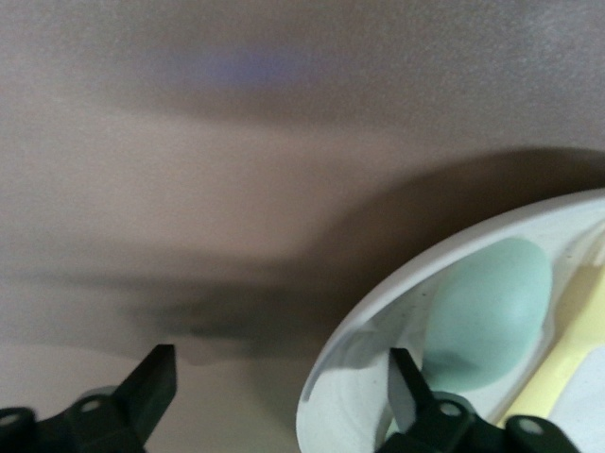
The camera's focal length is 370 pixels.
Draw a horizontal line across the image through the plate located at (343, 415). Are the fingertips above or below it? Above
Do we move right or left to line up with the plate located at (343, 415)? Right
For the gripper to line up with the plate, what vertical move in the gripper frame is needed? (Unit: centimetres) Down by 2.4 centimeters
